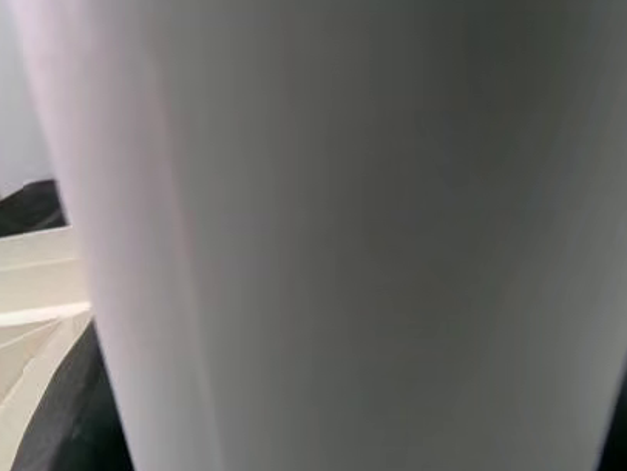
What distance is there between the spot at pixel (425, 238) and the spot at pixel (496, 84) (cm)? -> 1.2
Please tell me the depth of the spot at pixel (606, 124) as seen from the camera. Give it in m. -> 0.046
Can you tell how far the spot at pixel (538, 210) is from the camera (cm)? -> 4.8
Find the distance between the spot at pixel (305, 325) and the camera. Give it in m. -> 0.050
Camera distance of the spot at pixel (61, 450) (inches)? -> 2.4
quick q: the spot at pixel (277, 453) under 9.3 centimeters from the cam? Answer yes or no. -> yes
